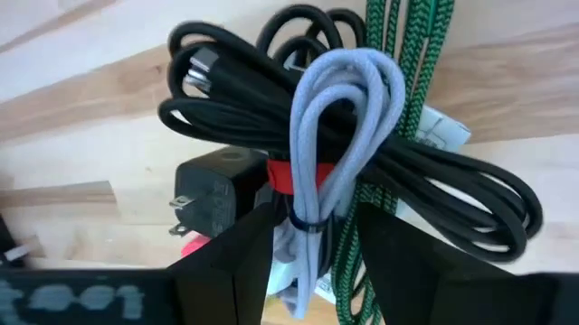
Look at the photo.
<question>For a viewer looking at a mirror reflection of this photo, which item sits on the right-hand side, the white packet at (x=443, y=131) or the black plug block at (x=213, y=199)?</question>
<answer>the black plug block</answer>
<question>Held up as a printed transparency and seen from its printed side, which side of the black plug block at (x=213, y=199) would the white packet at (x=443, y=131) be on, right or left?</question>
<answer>right</answer>
